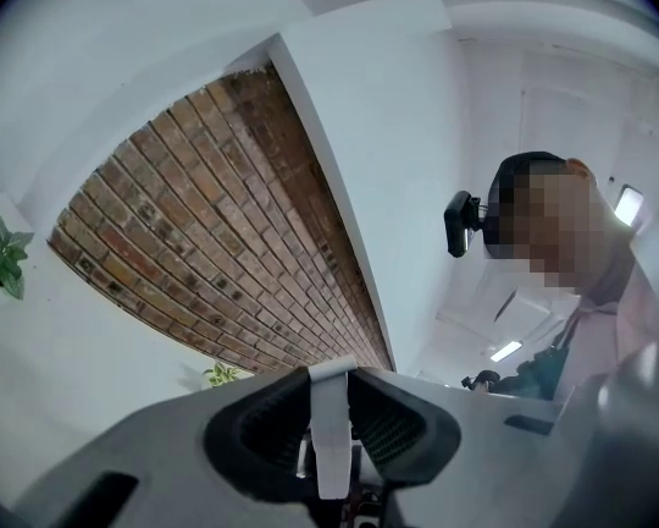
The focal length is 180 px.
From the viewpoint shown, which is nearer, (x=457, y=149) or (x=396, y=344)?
(x=457, y=149)

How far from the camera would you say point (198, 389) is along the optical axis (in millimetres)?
276

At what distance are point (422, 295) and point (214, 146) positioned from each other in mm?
2044

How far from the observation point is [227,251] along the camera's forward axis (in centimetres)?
55.4

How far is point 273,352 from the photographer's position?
85.7 cm

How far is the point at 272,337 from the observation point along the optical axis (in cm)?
82.0

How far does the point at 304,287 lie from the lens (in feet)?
2.772

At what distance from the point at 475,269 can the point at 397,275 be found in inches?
83.14

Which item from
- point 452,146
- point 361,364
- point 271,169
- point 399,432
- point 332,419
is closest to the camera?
point 399,432

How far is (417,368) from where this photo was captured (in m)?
4.157

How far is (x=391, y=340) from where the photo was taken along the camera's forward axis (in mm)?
1702

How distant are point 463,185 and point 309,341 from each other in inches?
75.09

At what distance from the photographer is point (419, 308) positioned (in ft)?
6.409

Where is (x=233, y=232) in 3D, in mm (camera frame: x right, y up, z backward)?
(-305, 103, -550)

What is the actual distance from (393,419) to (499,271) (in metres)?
3.133

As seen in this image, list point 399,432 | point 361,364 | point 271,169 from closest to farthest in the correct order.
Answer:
point 399,432 < point 271,169 < point 361,364

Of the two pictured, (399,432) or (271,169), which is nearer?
(399,432)

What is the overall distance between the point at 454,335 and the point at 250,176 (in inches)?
167.21

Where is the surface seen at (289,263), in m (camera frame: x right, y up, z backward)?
(-0.162, 0.003, -0.741)

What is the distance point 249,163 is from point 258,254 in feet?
1.002

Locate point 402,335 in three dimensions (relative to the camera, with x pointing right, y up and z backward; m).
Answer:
(0.825, -0.799, -1.911)

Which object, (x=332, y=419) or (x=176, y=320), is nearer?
(x=332, y=419)

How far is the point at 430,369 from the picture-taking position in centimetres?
408.0
